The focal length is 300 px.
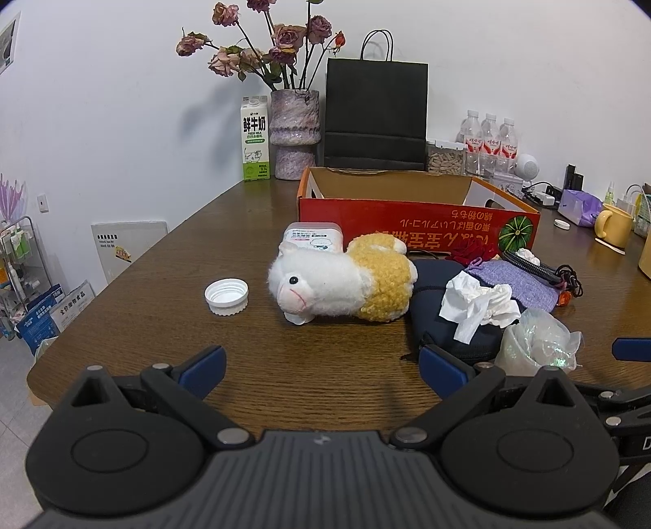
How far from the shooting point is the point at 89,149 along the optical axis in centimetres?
88.2

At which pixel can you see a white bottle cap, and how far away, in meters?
(227, 296), 0.270 meters

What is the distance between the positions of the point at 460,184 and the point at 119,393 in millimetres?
629

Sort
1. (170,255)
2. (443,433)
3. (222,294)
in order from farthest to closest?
(170,255)
(222,294)
(443,433)

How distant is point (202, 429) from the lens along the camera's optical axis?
6.1 centimetres

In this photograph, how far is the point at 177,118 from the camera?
0.828m

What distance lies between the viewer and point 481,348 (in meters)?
0.189

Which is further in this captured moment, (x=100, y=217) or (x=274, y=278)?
(x=100, y=217)

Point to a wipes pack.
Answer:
[313, 238]

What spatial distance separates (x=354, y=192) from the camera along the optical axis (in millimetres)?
570

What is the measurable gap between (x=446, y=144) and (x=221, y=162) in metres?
0.678

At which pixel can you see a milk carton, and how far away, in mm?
(255, 138), 756 mm

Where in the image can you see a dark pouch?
(444, 322)

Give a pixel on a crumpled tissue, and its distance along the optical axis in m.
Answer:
(476, 303), 0.182 m

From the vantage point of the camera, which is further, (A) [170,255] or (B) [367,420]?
(A) [170,255]

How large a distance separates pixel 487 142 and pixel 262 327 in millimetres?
833

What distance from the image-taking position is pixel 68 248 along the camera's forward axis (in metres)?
1.119

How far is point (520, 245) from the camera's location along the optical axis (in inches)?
14.46

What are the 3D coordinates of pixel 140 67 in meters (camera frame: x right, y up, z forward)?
(-0.638, 0.713, 0.735)

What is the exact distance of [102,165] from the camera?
91.3 cm

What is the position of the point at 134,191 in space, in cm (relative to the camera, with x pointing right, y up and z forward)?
(-71.6, 30.7, 96.0)

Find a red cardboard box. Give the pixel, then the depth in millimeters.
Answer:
(407,222), 354 millimeters

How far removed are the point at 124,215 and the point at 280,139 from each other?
0.746 m
